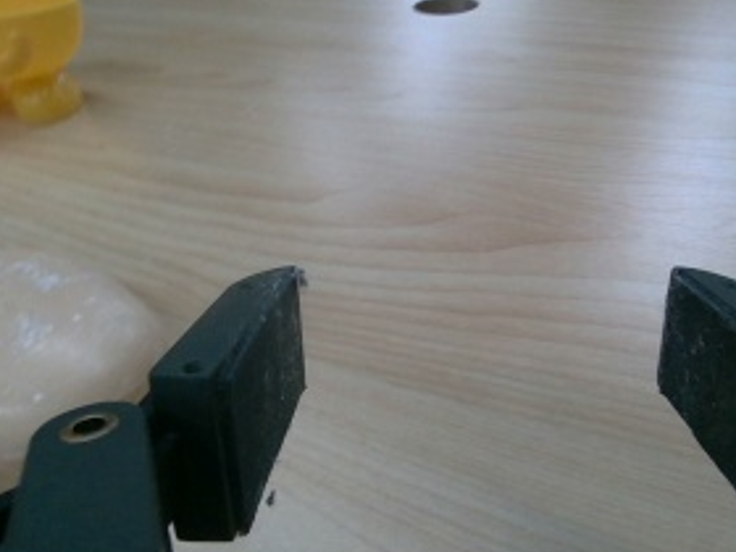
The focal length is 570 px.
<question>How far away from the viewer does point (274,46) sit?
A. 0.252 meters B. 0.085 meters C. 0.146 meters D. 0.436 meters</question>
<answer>D. 0.436 meters</answer>
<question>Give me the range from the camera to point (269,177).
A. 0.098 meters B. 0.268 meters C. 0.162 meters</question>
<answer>B. 0.268 meters</answer>
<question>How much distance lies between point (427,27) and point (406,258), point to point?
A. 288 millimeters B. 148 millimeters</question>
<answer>A. 288 millimeters</answer>
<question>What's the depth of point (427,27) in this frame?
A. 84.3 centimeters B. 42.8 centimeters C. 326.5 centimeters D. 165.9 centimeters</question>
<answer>B. 42.8 centimeters</answer>
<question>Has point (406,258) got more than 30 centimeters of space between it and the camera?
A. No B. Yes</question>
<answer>A. No</answer>
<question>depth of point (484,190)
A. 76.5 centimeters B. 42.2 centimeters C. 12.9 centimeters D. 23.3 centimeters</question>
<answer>D. 23.3 centimeters</answer>
